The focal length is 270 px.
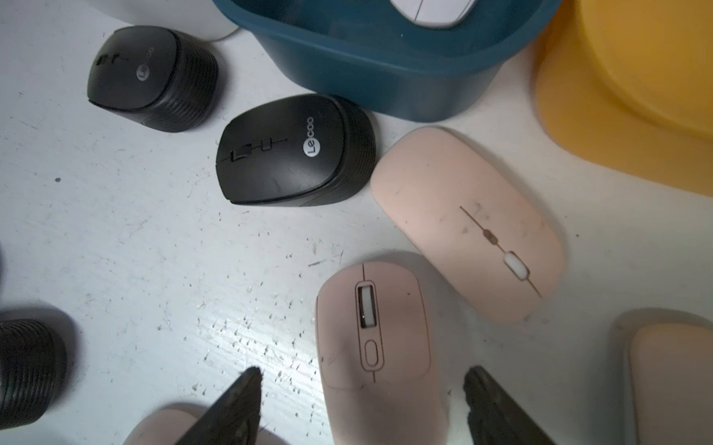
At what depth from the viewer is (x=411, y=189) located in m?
0.144

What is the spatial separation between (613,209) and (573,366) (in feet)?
0.274

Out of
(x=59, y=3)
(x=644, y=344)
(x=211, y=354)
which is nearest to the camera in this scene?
(x=644, y=344)

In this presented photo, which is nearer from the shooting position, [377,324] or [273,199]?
[377,324]

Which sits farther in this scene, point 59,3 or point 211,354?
point 59,3

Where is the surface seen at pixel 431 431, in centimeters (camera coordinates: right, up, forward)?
(3.3, -8.6, 11.8)

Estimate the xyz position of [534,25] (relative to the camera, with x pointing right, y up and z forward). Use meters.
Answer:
(0.066, 0.068, 0.100)

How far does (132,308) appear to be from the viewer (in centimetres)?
18.2

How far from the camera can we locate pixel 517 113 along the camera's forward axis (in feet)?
0.532

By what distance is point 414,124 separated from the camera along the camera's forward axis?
0.170 m

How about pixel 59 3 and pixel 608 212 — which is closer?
pixel 608 212

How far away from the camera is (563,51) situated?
0.115 metres

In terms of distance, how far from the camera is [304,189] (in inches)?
5.85

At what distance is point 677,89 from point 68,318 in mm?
400

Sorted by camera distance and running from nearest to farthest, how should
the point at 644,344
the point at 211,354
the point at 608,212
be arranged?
1. the point at 644,344
2. the point at 608,212
3. the point at 211,354

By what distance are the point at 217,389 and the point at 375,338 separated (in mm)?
112

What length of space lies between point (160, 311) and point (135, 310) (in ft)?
0.060

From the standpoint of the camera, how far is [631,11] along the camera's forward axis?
159 mm

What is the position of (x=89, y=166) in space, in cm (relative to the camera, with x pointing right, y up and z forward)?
(-19.3, 3.7, 20.3)

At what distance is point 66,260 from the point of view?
19.4 centimetres

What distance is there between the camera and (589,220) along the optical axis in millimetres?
148
